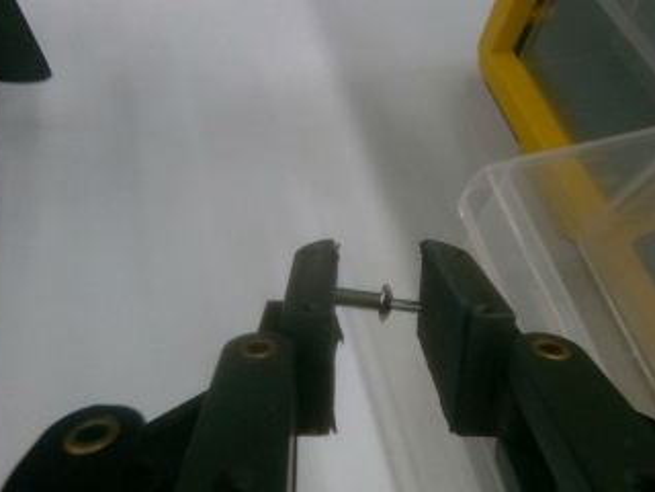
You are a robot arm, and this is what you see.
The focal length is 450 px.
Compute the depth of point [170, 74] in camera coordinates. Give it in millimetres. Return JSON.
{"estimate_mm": 278}
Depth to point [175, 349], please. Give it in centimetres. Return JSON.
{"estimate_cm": 20.6}
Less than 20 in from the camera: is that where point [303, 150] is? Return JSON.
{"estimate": true}
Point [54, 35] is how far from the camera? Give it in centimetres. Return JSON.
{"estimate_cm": 28.7}
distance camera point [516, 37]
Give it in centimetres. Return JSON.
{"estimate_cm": 25.2}
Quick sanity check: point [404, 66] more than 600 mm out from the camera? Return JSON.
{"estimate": false}
